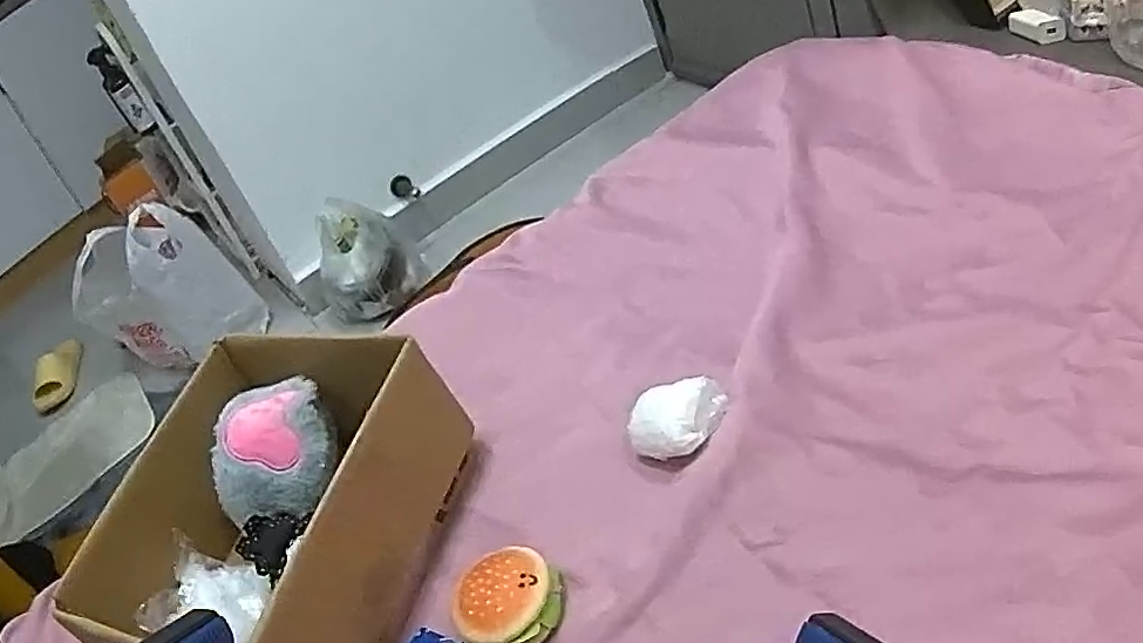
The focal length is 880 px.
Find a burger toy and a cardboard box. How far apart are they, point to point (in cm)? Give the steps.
Burger toy: at (507, 598), depth ≈ 39.1 cm
Cardboard box: at (393, 502), depth ≈ 42.3 cm
Offset across the image ≈ 6.9 cm
Depth offset = 42.3 − 39.1 = 3.2 cm
Straight-line distance = √(offset across the image² + depth offset²) = √(6.9² + 3.2²) = 7.6 cm
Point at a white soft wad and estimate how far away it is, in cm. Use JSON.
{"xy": [677, 417], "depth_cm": 42.3}
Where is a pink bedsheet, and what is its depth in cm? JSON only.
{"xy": [1014, 338], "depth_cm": 40.1}
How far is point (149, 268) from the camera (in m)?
1.361
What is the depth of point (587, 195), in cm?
65.1
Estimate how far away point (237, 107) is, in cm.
135.0
